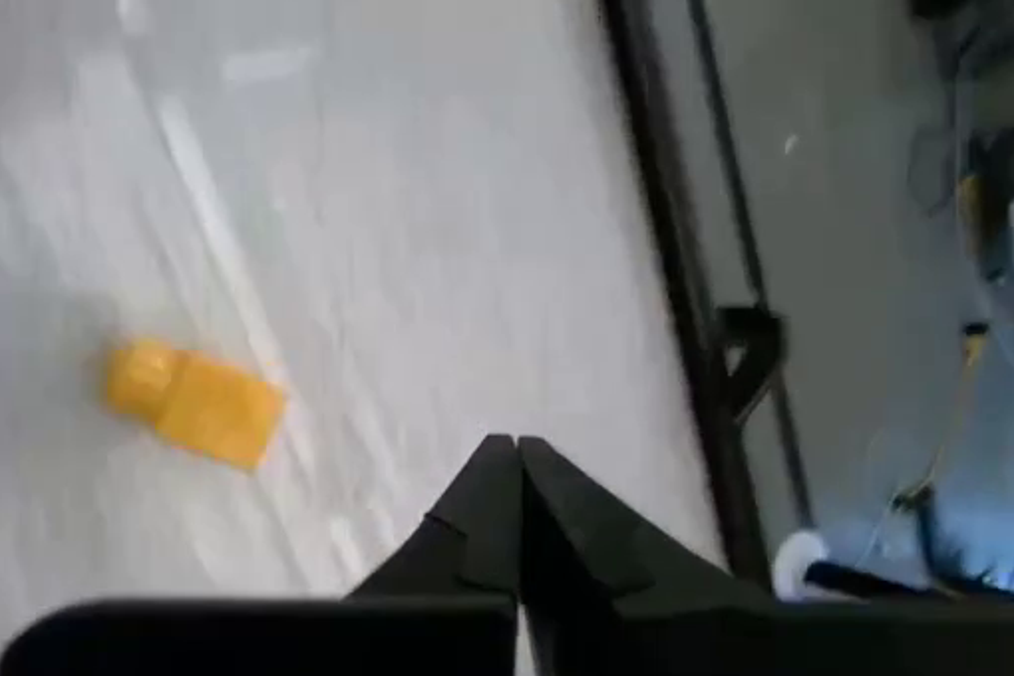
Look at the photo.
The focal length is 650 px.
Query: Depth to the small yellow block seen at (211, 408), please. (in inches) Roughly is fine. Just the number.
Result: 9
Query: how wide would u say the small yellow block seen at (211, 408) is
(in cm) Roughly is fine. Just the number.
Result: 3
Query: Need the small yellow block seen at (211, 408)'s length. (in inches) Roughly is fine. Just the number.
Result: 2
